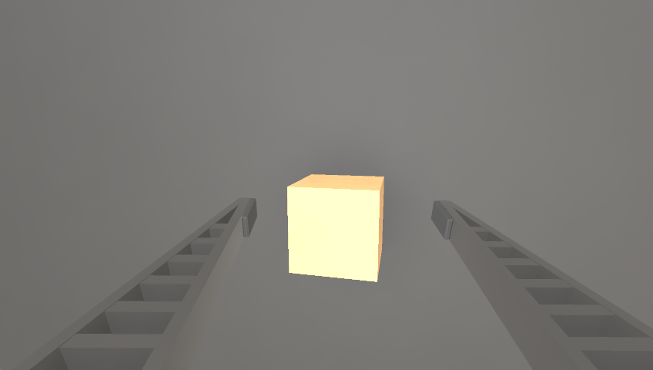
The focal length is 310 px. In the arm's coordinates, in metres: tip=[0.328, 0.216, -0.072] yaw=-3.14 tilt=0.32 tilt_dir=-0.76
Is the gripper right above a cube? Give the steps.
Cube: pixel (336, 226)
Going straight down, the gripper lands at: (353, 195)
Gap right in the picture: about -0.008 m
Gap up in the picture: about -0.017 m
Picture right, in the arm's axes = (cos(yaw), sin(yaw)) = (cos(-3.14), sin(-3.14)) = (-1.000, -0.002)
Picture up, in the arm's axes = (-sin(yaw), cos(yaw)) = (0.002, -1.000)
Move = gap right * picture right + gap up * picture up = -0.008 * (-1.000, -0.002) + (-0.017) * (0.002, -1.000) = (0.008, 0.017) m
New position = tip + move = (0.328, 0.216) + (0.008, 0.017) = (0.336, 0.233) m
Length of the move = sqrt(0.008^2 + 0.017^2) = 0.019 m
Lined up (within 0.02 m)? 0.019 < 0.02, so yes
